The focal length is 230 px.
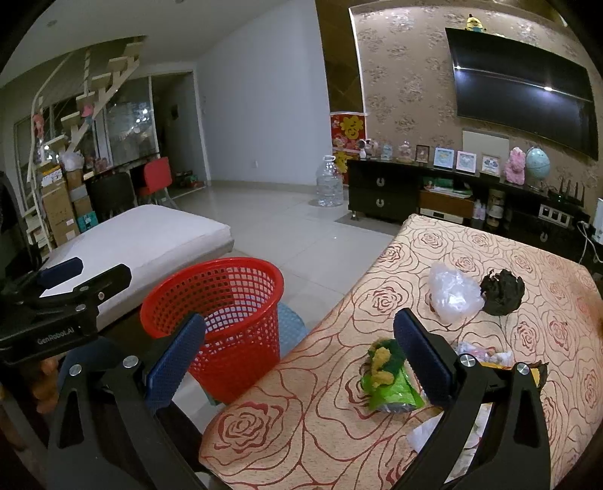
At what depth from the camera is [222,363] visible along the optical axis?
0.801ft

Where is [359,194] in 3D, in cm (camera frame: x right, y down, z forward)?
(40.3, -36.5, 150.5)

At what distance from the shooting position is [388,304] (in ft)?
1.09

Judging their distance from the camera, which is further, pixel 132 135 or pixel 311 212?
pixel 132 135

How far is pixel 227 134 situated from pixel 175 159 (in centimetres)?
197.4

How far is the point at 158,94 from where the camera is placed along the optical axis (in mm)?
3158

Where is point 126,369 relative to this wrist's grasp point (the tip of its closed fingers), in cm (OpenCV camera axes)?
(-6.1, 0.5, -7.4)

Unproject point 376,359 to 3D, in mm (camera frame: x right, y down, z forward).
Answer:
(79, 114, 210)

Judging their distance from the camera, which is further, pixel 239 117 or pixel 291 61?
pixel 239 117

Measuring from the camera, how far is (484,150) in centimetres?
111.3

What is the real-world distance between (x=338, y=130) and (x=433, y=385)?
2069mm

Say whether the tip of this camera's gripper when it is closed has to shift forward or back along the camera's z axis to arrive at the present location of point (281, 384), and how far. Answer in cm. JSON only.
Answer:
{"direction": "forward", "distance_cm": 10.2}

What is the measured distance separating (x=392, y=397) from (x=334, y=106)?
207.1cm

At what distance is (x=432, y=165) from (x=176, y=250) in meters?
1.37

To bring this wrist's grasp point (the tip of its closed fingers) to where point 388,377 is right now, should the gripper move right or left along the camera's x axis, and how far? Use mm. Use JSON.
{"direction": "right", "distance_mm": 86}

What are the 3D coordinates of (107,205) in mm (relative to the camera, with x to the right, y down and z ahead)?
(-1886, -421, 1678)

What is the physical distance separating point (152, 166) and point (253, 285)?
2236 millimetres

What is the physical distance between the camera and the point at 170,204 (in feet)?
8.13

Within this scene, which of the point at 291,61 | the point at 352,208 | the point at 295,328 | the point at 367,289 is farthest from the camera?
the point at 291,61

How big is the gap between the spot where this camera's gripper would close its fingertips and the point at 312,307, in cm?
81.6

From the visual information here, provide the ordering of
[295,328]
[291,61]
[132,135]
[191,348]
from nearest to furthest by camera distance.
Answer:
[191,348], [295,328], [291,61], [132,135]

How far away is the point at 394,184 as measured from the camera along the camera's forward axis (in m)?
1.32

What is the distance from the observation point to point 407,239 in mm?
507

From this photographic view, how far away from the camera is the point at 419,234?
0.52m

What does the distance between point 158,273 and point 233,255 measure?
0.89 m

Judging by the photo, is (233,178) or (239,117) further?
(233,178)

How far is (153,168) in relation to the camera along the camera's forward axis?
1906 millimetres
